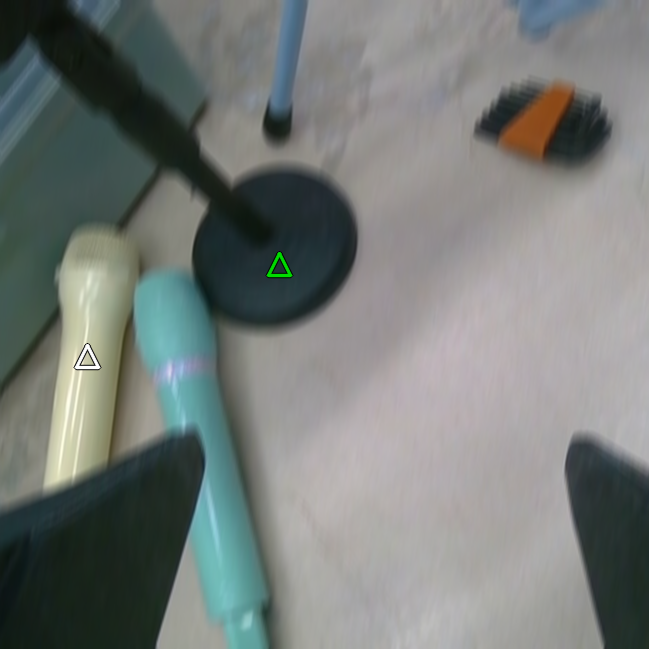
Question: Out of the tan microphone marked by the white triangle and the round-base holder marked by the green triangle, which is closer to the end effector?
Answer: the round-base holder

